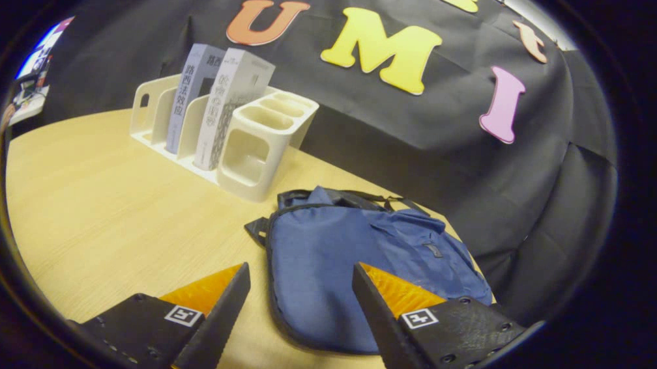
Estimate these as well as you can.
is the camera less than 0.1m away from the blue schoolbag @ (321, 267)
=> No
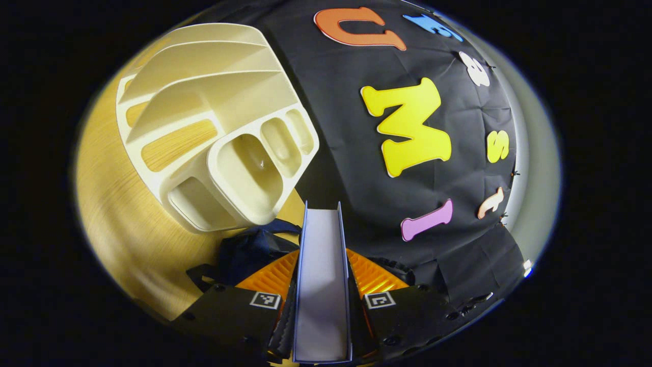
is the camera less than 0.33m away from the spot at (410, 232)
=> No
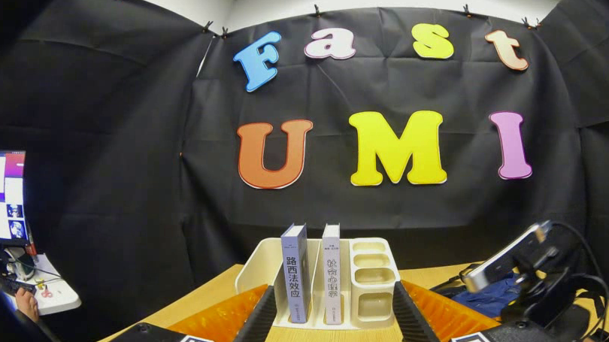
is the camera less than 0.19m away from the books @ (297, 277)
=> No
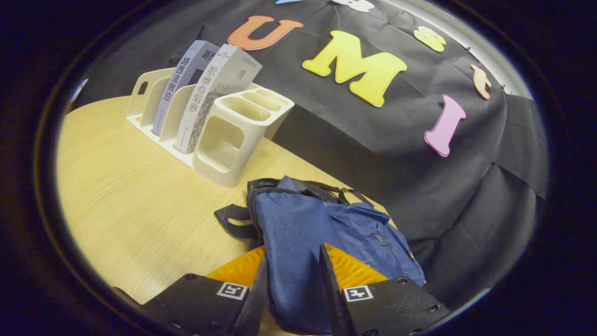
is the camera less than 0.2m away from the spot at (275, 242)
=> Yes
